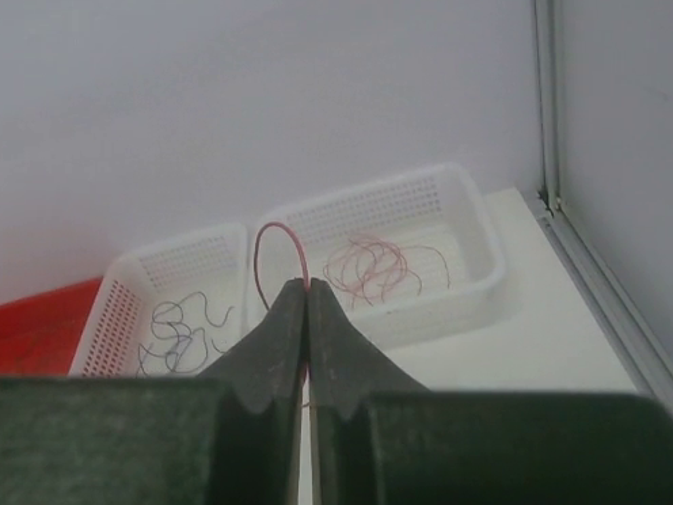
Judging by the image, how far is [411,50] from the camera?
733 mm

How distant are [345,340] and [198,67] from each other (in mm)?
703

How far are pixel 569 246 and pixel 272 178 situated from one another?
477 mm

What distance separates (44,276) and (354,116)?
641 millimetres

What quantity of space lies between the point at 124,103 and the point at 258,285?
0.329m

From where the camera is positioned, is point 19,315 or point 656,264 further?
point 19,315

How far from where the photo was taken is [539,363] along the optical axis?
679 millimetres

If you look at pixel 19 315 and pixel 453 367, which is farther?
pixel 19 315

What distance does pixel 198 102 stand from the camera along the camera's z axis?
2.468ft

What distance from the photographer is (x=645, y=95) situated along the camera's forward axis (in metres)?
0.554

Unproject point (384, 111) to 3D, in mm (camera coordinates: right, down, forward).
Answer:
(72, -211, 793)

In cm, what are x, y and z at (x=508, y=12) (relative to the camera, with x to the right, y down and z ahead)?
(23.1, -32.3, 71.1)

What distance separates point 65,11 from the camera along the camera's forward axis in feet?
2.131

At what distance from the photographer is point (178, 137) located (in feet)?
2.581

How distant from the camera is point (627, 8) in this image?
535 millimetres

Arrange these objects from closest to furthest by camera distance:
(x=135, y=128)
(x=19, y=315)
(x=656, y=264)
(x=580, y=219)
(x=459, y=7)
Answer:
(x=656, y=264), (x=459, y=7), (x=135, y=128), (x=580, y=219), (x=19, y=315)

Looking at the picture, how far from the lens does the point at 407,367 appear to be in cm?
72.7
